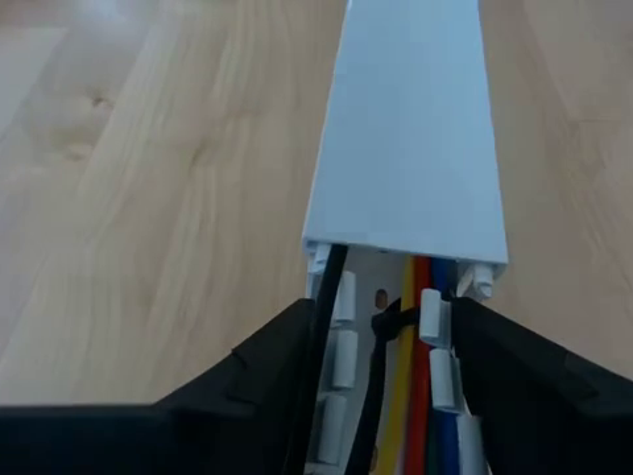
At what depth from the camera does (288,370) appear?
72 millimetres

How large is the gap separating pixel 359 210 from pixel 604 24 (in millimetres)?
245

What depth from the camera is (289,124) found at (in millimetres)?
199

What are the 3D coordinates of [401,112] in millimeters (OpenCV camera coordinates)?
(24, -35, 117)

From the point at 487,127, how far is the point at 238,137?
115 mm

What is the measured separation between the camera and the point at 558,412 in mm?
59

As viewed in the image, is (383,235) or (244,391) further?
(383,235)

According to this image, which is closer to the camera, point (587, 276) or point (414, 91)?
point (414, 91)

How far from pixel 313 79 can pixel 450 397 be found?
0.569ft

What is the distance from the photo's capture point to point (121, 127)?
0.656 feet

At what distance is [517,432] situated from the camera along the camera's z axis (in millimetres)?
70

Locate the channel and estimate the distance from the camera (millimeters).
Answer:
(406, 126), 115 millimeters

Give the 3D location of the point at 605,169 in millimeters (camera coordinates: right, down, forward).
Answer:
(129, -30, 180)

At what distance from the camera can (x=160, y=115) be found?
0.669 ft

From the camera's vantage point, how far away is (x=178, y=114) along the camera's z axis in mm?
204

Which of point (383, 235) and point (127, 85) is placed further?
point (127, 85)

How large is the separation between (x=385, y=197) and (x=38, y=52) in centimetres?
22.2

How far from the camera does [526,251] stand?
0.159 metres
